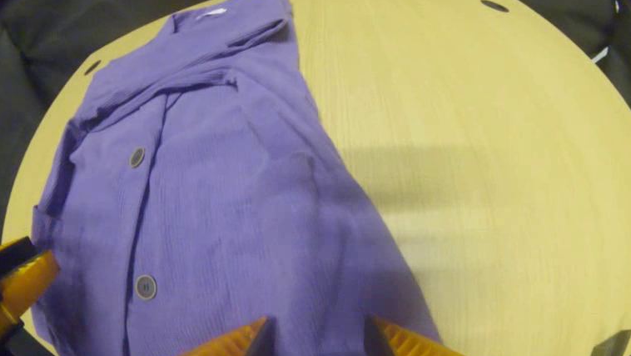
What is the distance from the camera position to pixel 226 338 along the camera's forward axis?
105 millimetres

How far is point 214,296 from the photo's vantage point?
14.3 centimetres

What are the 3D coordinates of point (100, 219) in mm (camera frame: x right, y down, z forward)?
(-203, 37, 189)

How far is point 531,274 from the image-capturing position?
12.3 centimetres

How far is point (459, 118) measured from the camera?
187mm

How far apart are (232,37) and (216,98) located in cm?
8.6

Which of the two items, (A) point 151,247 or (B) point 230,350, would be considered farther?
(A) point 151,247

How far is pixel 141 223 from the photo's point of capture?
178 millimetres

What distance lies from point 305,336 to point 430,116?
193mm

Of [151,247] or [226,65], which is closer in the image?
[151,247]

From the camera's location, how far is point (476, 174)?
163mm

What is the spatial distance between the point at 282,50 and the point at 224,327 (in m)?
0.271

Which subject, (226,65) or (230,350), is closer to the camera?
(230,350)

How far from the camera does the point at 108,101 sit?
0.236 meters

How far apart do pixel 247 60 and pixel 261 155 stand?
0.373ft

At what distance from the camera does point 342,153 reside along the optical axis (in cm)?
18.8

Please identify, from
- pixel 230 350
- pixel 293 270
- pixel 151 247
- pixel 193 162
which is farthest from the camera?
pixel 193 162

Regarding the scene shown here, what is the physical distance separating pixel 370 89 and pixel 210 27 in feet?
0.886

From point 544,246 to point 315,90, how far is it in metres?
0.229

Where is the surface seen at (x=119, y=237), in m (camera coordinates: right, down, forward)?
(-0.165, 0.051, 0.175)

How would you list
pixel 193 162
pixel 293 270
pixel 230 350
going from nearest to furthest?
pixel 230 350 → pixel 293 270 → pixel 193 162

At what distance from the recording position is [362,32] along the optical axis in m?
0.263

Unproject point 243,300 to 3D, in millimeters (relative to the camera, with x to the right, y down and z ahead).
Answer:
(-44, 81, 140)
